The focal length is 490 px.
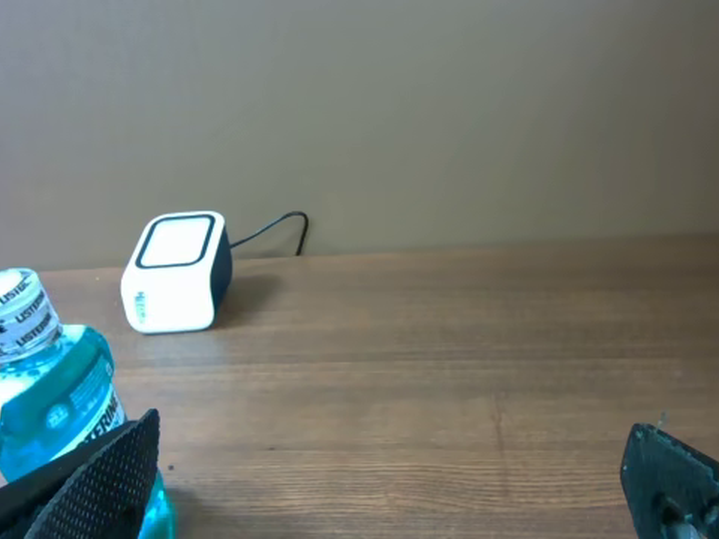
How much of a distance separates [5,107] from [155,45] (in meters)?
0.20

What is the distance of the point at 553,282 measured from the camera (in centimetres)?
51.6

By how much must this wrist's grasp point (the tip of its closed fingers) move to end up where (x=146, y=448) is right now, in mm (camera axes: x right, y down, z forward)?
(-46, 0, 0)

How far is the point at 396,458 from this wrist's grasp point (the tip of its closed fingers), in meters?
0.25

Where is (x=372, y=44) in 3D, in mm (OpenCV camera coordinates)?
(15, -247, 530)

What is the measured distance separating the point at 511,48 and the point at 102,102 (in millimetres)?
474

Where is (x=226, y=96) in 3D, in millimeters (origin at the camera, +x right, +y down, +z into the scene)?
(-152, -200, 570)

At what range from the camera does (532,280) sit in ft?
1.72

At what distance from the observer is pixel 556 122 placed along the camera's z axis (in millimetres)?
549

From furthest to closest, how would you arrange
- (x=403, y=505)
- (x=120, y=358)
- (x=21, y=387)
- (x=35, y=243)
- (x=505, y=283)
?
(x=35, y=243) → (x=505, y=283) → (x=120, y=358) → (x=403, y=505) → (x=21, y=387)

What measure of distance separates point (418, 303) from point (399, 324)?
0.04 m

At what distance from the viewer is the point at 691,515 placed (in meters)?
0.07

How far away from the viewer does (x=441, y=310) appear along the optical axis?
1.602ft

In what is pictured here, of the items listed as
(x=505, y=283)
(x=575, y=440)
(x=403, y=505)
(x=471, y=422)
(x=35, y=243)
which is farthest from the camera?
(x=35, y=243)

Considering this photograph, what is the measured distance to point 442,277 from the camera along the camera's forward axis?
1.813 ft

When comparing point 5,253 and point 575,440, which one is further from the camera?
point 5,253

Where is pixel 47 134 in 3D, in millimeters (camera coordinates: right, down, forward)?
(-376, -164, 608)

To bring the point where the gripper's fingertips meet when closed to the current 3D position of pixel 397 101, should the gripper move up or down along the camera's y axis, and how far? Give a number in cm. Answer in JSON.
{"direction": "up", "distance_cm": 22.8}

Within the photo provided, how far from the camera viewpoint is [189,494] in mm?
317

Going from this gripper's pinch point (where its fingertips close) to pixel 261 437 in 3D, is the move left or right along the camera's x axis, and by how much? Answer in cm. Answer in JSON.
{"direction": "left", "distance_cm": 7.6}

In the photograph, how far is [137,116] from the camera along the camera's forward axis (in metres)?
0.59

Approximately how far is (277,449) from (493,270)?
0.33m

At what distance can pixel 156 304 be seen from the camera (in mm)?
487

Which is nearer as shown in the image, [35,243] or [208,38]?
[208,38]

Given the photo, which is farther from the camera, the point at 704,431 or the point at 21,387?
the point at 704,431

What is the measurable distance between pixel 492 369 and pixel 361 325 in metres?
0.14

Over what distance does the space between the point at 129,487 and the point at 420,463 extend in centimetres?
26.0
